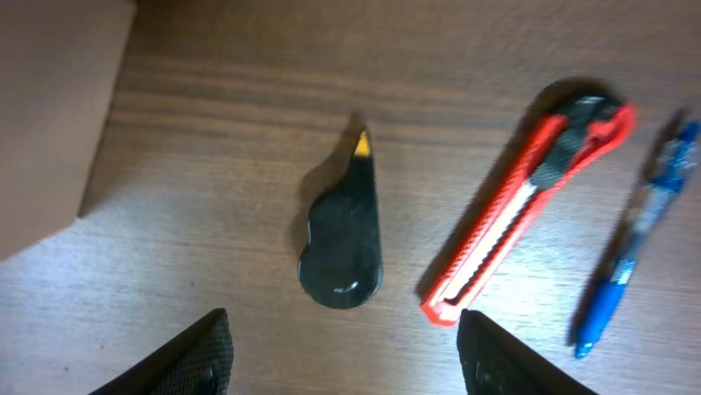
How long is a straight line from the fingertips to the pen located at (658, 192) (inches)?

7.1 inches.

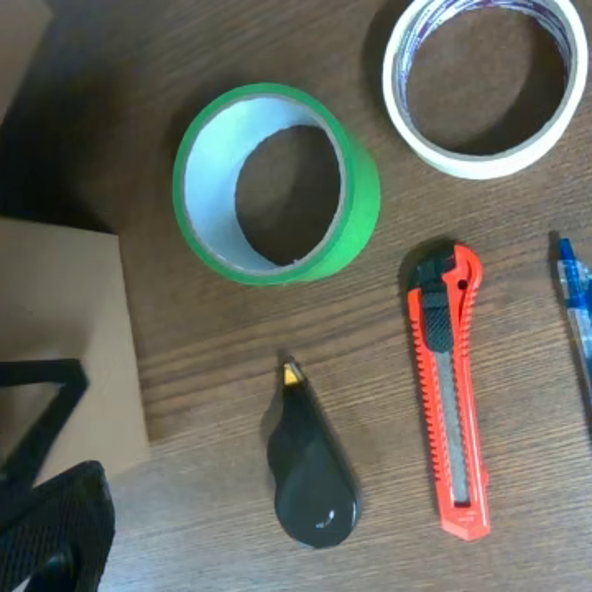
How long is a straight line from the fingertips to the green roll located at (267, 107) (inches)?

8.0 inches.

